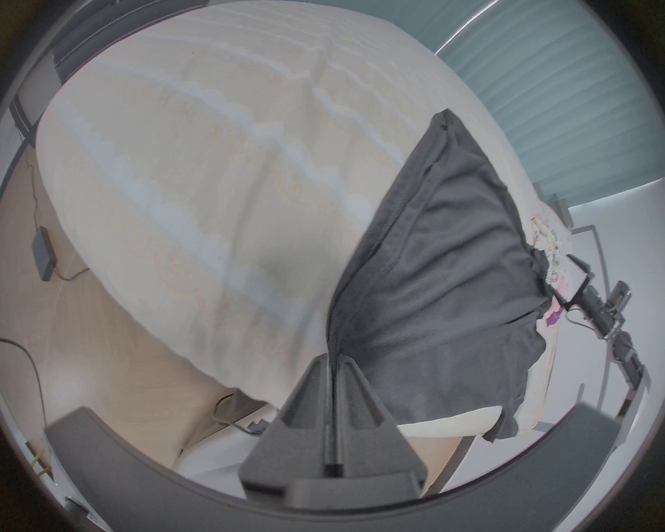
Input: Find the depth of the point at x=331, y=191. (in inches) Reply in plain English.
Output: The point at x=331, y=191 has a depth from the camera of 4.3 inches.
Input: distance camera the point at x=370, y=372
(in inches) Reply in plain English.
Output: In this image, the depth of the point at x=370, y=372 is roughly 4.3 inches.
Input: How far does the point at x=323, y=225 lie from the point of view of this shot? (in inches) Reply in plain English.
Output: The estimated depth of the point at x=323, y=225 from the camera is 4.1 inches.
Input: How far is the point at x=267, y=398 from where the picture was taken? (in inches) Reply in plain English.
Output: The range from the camera to the point at x=267, y=398 is 3.5 inches.
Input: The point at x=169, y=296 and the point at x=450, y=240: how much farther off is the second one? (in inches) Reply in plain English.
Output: The point at x=450, y=240 sits deeper in the scene than the point at x=169, y=296, by 2.7 inches.
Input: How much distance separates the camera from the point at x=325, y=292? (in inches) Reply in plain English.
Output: The camera's distance to the point at x=325, y=292 comes out to 3.9 inches.
